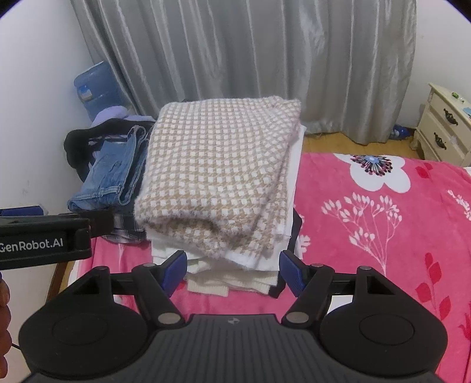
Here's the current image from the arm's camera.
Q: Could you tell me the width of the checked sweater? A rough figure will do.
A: About 20 centimetres
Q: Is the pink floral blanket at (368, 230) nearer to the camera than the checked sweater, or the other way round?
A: The checked sweater
